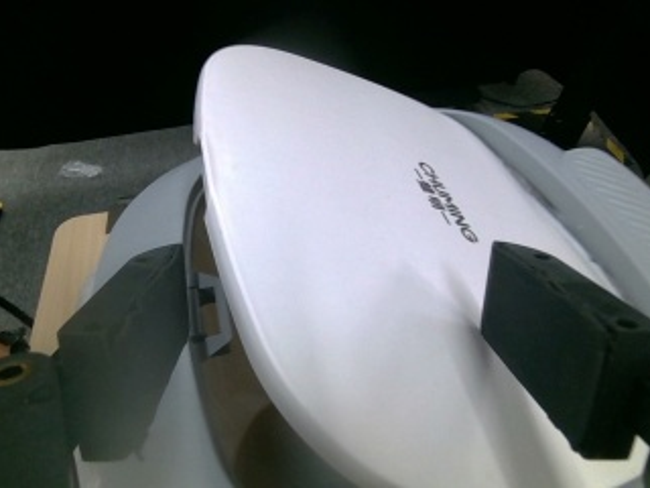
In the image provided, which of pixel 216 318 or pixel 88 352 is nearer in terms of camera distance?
pixel 88 352

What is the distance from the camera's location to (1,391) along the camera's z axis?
0.056 metres

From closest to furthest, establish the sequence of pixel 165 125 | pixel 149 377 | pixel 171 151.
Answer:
pixel 149 377 → pixel 165 125 → pixel 171 151

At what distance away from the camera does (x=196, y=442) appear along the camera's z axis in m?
0.121

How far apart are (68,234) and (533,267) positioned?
53.2cm

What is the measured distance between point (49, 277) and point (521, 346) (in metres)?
0.499

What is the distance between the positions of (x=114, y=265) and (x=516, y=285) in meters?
0.139

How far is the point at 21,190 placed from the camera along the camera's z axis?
4.876 feet

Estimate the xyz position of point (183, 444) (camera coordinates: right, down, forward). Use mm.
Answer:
(-39, 56, 121)

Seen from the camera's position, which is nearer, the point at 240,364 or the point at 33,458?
the point at 33,458

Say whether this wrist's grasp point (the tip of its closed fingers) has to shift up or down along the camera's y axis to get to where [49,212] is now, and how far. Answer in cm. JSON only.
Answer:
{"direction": "up", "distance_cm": 11.3}

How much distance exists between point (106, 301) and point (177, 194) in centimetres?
11.8

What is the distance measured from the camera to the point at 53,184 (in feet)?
4.942

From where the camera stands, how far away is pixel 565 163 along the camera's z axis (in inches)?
7.44

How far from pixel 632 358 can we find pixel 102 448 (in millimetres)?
83

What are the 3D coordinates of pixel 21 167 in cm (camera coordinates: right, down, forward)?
(-112.4, -28.3, 155.9)

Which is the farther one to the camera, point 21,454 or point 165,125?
point 165,125

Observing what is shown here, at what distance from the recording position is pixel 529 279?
0.289 feet

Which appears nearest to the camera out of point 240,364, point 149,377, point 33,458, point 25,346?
point 33,458

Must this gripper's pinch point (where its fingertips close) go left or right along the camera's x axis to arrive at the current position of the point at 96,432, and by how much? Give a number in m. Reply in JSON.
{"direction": "left", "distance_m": 0.038}

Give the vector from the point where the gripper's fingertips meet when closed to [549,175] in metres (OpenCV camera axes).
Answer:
(0.090, -0.034, 0.075)

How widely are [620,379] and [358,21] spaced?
130.9 cm

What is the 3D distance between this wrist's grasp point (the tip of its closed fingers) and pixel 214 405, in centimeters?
5.8

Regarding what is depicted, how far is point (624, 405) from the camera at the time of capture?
0.235 feet

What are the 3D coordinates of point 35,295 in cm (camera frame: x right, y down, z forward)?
(-84.1, 15.1, 122.7)

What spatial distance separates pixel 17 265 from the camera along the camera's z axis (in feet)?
4.236

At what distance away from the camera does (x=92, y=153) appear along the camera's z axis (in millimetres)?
1607
